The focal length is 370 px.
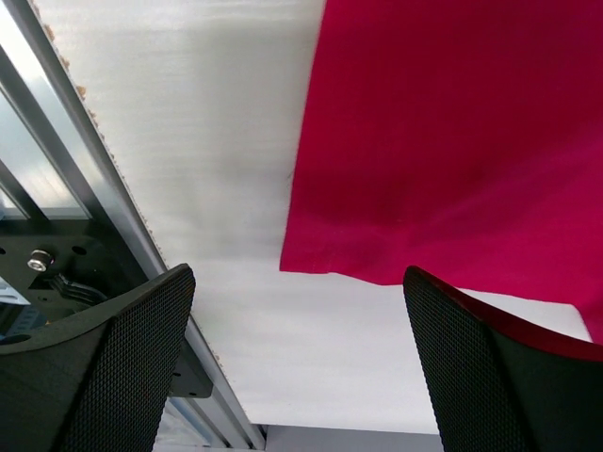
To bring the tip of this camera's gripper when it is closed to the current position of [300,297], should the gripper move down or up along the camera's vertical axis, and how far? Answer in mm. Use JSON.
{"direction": "down", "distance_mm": 20}

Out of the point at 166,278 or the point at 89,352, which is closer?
the point at 89,352

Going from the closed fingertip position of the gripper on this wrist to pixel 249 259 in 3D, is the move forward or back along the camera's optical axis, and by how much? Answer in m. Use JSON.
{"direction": "forward", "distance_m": 0.027}

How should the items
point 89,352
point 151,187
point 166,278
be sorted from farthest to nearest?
point 151,187 > point 166,278 > point 89,352

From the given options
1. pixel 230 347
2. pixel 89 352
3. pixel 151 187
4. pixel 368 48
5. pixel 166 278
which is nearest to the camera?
pixel 89 352

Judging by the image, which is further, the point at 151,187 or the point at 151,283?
the point at 151,187

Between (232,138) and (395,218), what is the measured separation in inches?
2.71

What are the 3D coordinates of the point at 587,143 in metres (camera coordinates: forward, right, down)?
(0.114, 0.089, -0.026)

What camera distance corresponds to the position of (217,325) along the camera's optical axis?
0.23m

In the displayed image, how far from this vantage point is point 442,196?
0.443ft

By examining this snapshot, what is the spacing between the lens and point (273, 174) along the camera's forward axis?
13.8 cm

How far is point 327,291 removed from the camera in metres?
0.19

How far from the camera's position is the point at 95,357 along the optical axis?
3.09 inches

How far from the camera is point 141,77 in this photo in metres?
0.11

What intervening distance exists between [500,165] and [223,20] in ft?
0.32

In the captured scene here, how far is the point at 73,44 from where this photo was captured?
0.11 m

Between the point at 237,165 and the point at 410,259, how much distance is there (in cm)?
8.5

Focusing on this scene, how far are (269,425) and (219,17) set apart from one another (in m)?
0.45

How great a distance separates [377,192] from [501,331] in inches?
2.71

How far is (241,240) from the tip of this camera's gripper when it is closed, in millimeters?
32

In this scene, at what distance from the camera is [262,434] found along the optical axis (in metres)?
0.43

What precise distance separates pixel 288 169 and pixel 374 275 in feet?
0.23

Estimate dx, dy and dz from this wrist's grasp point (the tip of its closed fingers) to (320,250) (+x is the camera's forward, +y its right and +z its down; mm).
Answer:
(14, 11, -7)

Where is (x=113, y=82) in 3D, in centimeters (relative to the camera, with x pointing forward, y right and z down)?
(11.5, -6.0, -4.5)

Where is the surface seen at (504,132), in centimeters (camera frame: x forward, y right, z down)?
(11.5, 6.3, -2.9)

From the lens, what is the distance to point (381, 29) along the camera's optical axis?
0.10 meters
